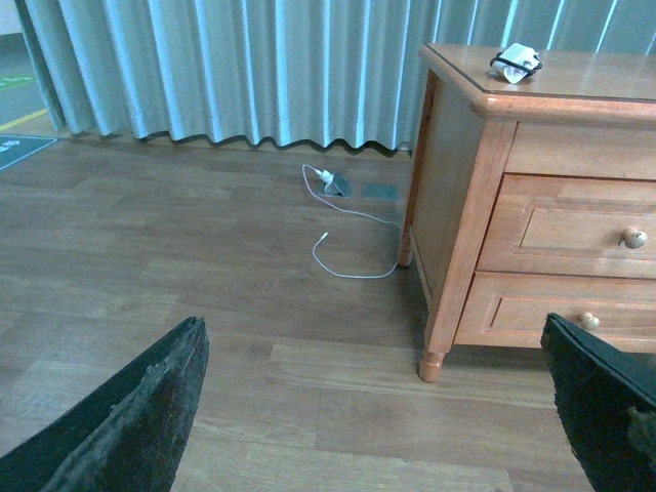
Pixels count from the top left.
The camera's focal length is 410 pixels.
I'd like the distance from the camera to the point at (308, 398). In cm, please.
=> 70.6 centimeters
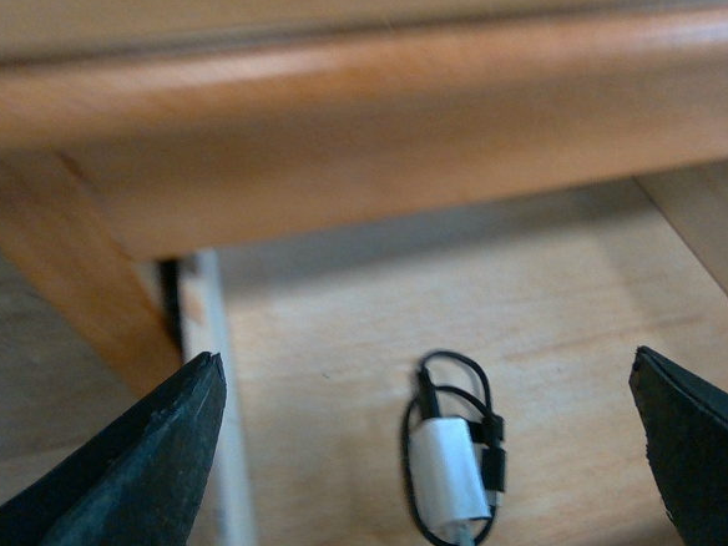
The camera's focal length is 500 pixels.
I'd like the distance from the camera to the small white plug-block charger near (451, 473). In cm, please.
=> 23.8 centimeters
